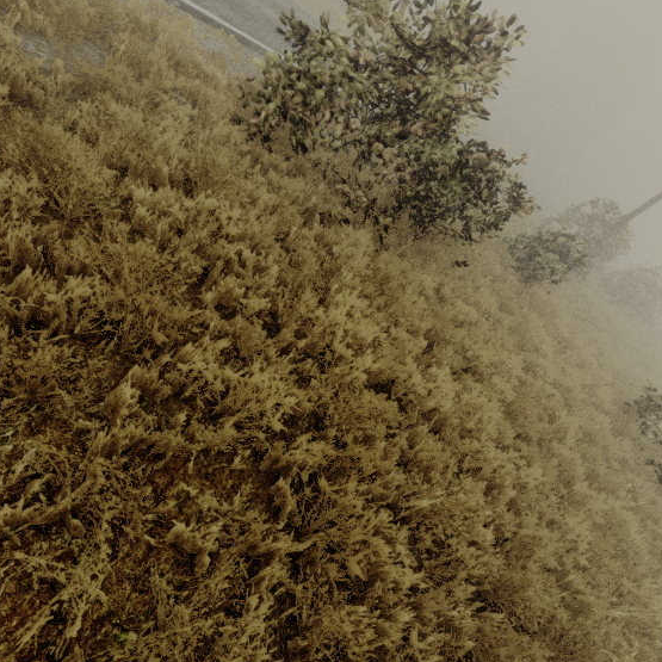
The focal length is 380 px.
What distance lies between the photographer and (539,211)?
92.0 feet

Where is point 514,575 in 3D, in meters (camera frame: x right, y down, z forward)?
(1.75, 2.32, 3.60)

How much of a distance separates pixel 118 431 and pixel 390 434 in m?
2.89

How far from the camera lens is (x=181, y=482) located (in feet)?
9.11

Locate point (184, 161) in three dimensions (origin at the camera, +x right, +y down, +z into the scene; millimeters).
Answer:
(-1731, -2016, 4571)

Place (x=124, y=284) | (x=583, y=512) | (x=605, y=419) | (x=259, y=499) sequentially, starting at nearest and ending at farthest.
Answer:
1. (x=124, y=284)
2. (x=259, y=499)
3. (x=583, y=512)
4. (x=605, y=419)

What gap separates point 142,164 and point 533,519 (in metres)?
5.77

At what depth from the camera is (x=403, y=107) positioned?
5405 mm

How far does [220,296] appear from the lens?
385cm

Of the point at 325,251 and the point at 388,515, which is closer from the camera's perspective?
the point at 388,515

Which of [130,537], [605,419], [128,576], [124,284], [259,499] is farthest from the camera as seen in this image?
[605,419]

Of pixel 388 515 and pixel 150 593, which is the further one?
pixel 388 515

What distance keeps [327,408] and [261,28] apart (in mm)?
10067

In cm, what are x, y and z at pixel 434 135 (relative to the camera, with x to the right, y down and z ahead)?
(155, -292, 554)

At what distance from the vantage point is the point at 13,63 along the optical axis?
3959mm

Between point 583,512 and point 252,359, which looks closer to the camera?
point 252,359

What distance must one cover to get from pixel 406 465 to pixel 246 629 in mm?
2430

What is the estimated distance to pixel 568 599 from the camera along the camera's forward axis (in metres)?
4.25

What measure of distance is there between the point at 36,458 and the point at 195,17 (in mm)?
8694

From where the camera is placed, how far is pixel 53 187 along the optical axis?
3.34m
